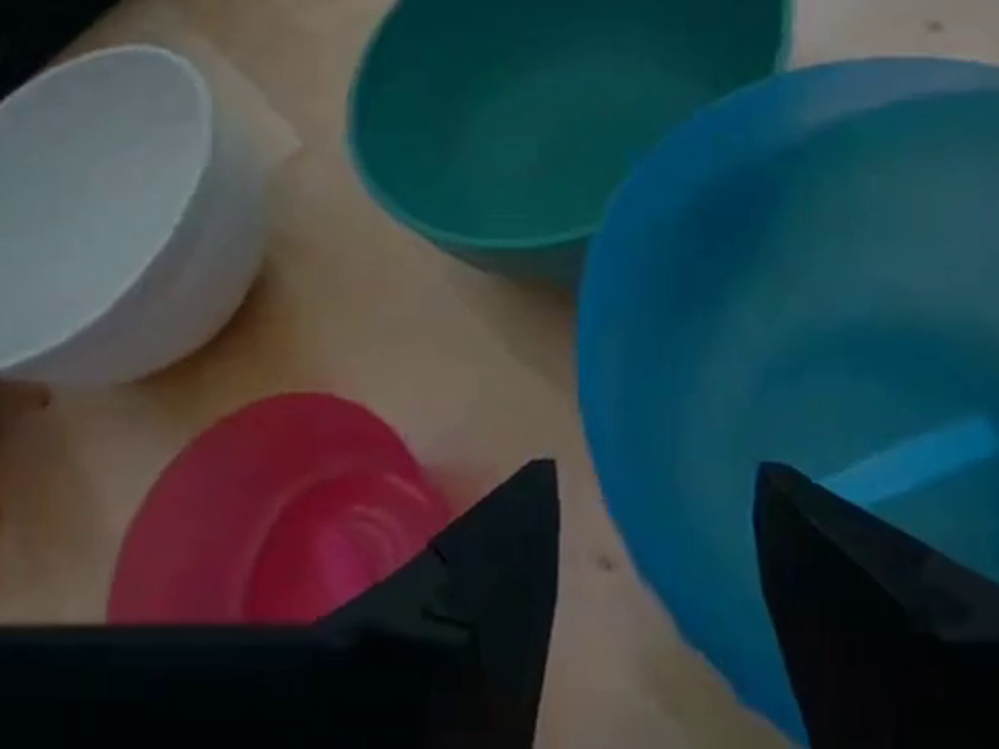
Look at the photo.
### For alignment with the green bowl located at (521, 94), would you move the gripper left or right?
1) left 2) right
1

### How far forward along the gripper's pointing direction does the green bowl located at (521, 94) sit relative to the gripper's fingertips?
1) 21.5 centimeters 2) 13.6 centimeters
1

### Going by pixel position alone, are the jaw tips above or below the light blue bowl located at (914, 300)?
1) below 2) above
1

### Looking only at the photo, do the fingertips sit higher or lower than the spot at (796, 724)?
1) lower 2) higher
2

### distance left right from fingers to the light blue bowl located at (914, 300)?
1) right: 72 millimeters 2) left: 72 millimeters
1

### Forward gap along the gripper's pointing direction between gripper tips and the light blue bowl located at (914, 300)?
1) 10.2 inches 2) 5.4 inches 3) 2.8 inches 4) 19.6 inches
3

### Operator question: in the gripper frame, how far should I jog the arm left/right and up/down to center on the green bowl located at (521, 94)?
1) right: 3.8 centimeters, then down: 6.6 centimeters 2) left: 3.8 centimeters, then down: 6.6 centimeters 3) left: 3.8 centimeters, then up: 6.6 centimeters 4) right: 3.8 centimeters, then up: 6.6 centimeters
3

